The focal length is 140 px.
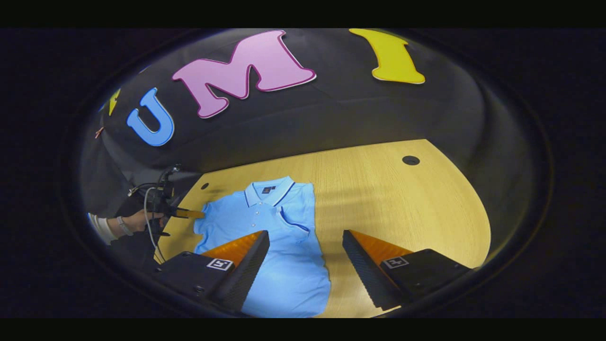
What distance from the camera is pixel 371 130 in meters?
0.457

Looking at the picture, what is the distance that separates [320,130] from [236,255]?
1.572ft

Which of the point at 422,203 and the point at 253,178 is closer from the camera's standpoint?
the point at 422,203

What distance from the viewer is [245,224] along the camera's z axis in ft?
1.215

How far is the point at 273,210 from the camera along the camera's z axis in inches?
15.27

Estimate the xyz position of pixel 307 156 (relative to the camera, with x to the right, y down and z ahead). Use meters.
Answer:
(0.016, -0.114, 0.564)

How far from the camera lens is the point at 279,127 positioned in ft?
1.480

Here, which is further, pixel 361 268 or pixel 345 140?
pixel 345 140

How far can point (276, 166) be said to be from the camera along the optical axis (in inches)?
22.19

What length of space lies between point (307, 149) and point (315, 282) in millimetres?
507

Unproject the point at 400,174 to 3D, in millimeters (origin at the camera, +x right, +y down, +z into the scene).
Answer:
(298, -27, 360)

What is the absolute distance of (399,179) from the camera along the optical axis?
1.137 feet

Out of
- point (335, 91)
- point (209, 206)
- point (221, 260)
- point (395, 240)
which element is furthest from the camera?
point (209, 206)

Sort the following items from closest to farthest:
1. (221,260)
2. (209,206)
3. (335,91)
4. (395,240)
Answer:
(221,260) < (395,240) < (335,91) < (209,206)

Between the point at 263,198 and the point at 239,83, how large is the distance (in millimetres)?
417

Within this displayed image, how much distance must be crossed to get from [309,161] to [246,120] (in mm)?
286

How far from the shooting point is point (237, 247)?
102mm

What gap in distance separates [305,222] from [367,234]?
0.151 meters

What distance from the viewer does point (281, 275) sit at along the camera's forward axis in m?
0.231

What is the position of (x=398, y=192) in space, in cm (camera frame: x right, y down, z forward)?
(25.4, 3.4, 31.5)

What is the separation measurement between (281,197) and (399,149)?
0.481m

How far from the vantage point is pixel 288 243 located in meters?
0.295

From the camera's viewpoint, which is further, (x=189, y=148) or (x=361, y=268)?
(x=189, y=148)
